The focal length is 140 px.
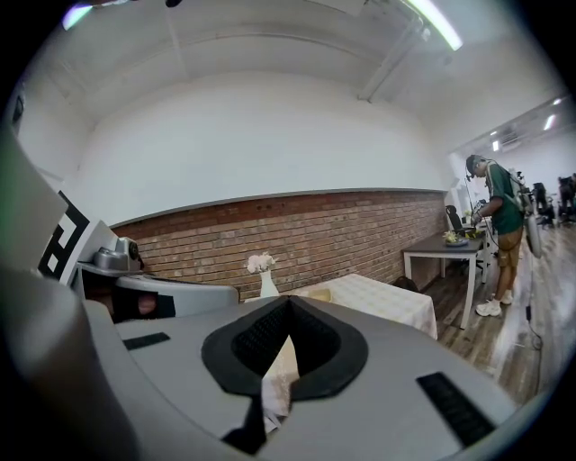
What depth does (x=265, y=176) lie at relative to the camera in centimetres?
94.3

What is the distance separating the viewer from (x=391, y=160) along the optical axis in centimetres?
123.1

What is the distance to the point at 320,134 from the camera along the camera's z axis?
1077 mm

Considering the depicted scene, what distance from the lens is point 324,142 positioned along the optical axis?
1073mm

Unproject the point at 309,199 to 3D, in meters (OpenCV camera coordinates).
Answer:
(0.174, -0.260, 1.142)

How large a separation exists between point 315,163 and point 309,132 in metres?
0.327

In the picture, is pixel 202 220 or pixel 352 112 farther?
pixel 352 112

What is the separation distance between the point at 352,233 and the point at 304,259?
0.513 meters

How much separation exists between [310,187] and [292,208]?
8.84 inches

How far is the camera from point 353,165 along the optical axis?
43.52 inches

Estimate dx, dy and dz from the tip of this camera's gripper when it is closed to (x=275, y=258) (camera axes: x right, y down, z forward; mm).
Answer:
(-95, 174, 935)

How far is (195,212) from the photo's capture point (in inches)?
37.99

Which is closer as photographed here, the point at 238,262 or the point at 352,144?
the point at 238,262

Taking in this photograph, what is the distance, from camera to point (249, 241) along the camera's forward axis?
3.348 ft

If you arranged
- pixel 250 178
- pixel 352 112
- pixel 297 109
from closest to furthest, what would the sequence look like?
pixel 250 178 → pixel 297 109 → pixel 352 112

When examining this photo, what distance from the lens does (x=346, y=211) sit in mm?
1200

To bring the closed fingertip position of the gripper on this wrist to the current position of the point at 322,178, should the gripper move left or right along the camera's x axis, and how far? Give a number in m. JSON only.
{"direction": "right", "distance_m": 0.276}

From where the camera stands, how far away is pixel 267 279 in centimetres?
68.3

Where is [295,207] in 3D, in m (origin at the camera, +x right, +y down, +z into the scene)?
(0.056, -0.184, 1.113)

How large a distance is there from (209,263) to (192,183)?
614 millimetres

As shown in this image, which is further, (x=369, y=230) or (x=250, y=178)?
(x=369, y=230)

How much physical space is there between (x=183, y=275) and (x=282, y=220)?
0.925 meters

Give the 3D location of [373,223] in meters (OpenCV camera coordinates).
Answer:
(0.862, -0.061, 1.248)

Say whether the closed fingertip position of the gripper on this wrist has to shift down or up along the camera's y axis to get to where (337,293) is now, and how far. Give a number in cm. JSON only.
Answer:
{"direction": "down", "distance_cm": 31.1}

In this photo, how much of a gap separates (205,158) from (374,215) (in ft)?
5.302

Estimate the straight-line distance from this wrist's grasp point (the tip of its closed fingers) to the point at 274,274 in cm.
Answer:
97.2

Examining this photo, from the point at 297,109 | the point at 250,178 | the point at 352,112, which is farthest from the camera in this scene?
the point at 352,112
